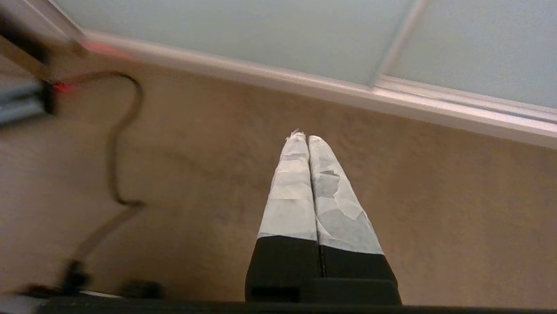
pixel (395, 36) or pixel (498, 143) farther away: Pixel (498, 143).
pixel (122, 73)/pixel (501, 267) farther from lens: Pixel (122, 73).
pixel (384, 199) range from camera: 75.7 cm.
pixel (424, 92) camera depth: 71.2 cm.
